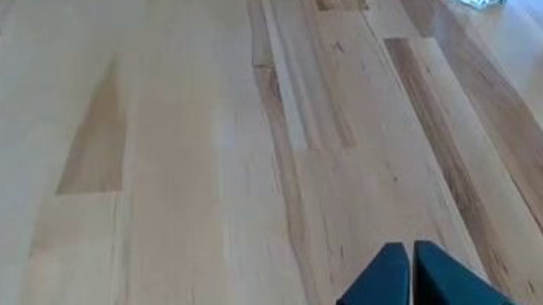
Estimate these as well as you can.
Input: At what distance from the camera does point (36,50) appear? Round it. Write numbers in words.
Output: thirty-six centimetres
Input: I'd like to know which is nearer the camera: point (27,141) or point (386,275).
Output: point (386,275)
Input: If I'm looking through this camera, how far away is point (446,107)? Round it. Write numbers in words.
Output: thirty-three centimetres
Input: How far into the scene is point (162,161), counting from the camera? Round it. Write numbers in words.
Output: twenty-nine centimetres
Input: the depth at point (3,140)? Round it. Write numbers in words.
Output: thirty centimetres
Input: How far does point (197,166) lie from the point of view of this shot? Round it. Write numbers in words.
Output: twenty-nine centimetres
